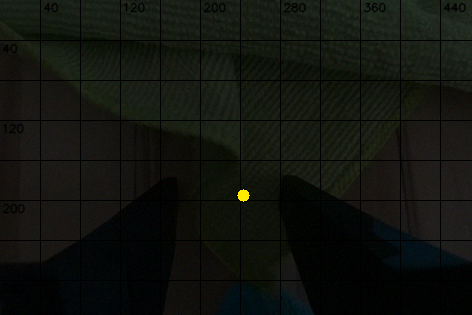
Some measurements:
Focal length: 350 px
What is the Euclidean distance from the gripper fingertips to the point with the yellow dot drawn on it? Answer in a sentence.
Distance from the claw tips to the point with the yellow dot drawn on it is estimated at 9 mm.
